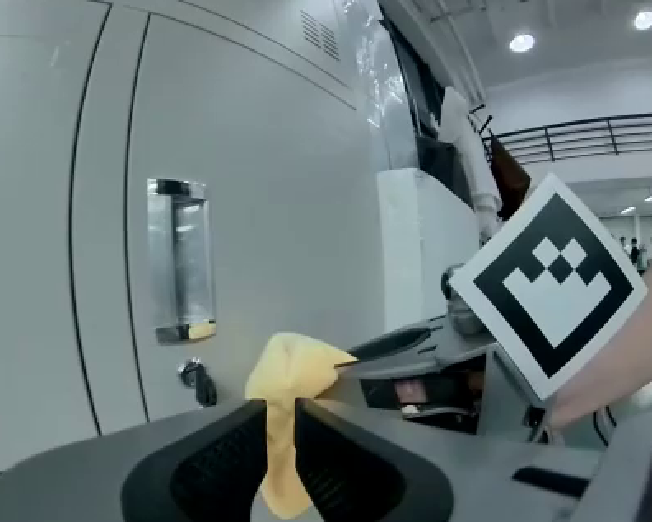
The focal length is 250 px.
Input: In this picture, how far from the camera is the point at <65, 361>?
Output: 8.2 cm.
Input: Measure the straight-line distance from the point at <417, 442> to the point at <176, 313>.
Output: 14.4 cm.
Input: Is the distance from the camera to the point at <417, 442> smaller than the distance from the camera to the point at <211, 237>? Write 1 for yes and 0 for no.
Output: 1
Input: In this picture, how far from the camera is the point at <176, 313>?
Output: 13.6 cm.
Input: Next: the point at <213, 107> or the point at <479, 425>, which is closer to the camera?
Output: The point at <479, 425>.
